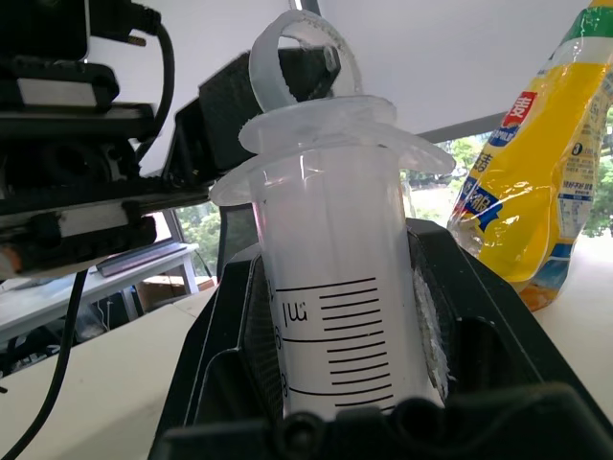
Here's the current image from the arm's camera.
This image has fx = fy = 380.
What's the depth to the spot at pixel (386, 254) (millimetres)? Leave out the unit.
78
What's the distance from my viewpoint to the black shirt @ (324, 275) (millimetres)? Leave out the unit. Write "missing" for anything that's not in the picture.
missing
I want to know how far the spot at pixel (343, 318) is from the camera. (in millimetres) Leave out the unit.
76
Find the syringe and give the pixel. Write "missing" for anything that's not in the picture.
(337, 288)
